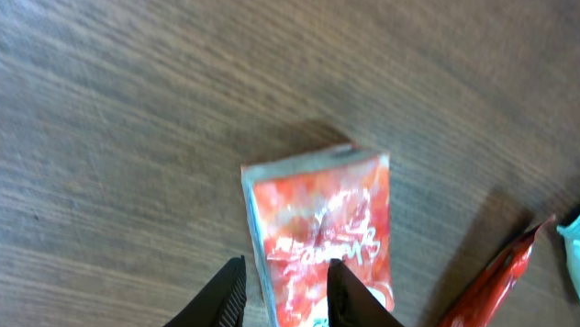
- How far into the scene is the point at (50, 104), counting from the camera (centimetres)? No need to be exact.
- 10 cm.
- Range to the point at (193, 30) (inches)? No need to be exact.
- 4 in.
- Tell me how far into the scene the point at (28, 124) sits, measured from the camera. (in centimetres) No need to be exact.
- 10 cm.
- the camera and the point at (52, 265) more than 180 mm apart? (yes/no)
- No.
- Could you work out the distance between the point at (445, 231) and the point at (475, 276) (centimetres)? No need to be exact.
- 4 cm.
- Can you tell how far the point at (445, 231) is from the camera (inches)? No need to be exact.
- 6 in.
